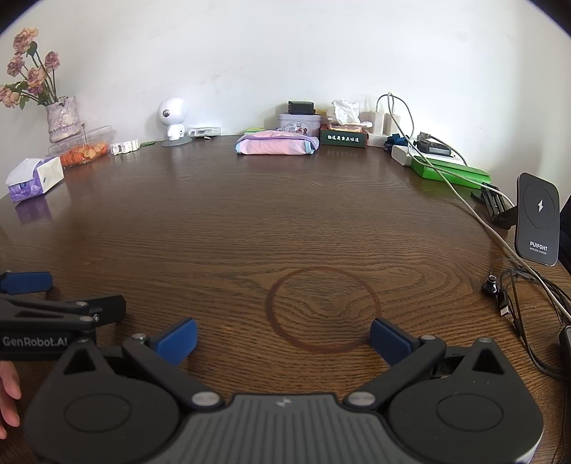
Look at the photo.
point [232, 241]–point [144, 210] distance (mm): 149
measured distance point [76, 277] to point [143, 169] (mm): 333
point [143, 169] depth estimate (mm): 451
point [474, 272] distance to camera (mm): 202
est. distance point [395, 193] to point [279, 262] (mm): 222
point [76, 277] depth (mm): 194
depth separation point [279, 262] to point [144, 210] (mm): 85
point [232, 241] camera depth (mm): 238
